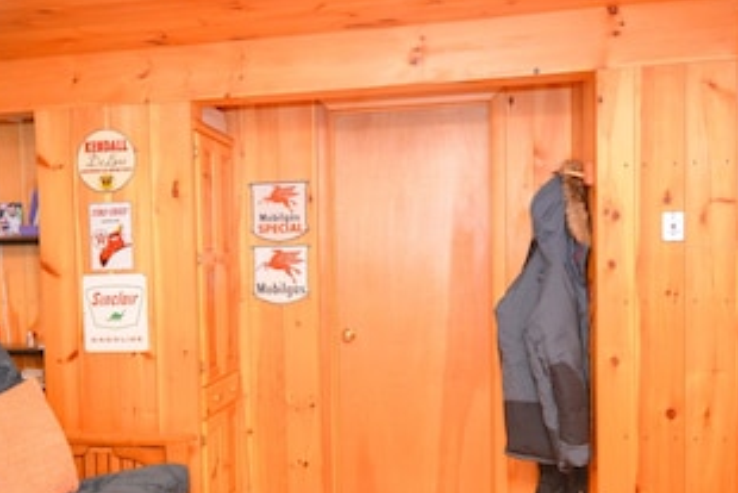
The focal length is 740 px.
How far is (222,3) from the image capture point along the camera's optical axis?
8.63 ft

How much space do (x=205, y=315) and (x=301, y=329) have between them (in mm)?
568

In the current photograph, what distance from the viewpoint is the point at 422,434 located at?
3579 millimetres

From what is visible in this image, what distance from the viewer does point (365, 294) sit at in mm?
3629

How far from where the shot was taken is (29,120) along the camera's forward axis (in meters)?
3.44

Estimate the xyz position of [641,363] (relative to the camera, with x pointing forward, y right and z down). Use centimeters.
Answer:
(294, 101, 45)

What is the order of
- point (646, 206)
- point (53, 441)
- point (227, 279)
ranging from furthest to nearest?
point (227, 279) → point (646, 206) → point (53, 441)

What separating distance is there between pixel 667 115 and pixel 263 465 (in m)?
2.36

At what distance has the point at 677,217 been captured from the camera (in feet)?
9.65

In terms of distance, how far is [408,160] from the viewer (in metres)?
3.62

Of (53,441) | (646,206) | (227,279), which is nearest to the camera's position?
(53,441)

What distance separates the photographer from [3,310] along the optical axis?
3.48 metres

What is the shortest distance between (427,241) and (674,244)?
1.08 metres

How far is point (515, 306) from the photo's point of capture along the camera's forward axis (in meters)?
3.27

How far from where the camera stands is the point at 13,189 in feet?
11.5

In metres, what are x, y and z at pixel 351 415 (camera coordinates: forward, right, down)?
(3.63, -0.10, 0.84)

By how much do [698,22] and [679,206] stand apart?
0.66 metres

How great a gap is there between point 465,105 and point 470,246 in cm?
65

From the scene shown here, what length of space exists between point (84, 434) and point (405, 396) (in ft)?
4.95

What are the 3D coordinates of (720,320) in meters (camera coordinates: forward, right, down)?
(2.92, 1.28, 0.28)

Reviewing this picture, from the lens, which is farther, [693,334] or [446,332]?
[446,332]

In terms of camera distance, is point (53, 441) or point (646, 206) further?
point (646, 206)
